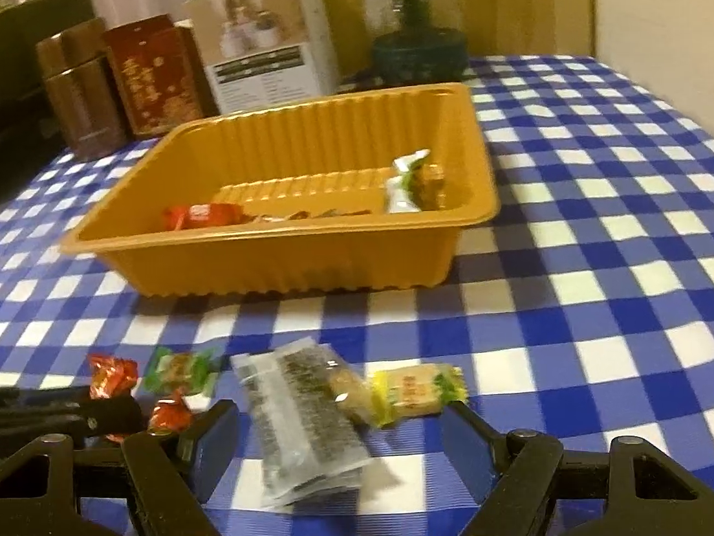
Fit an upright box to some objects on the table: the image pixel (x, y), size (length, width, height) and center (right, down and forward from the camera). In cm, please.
- clear plastic packet: [354, 397], [4.9, 1.8, 1.8], [-0.6, 5.7, 21.9] cm

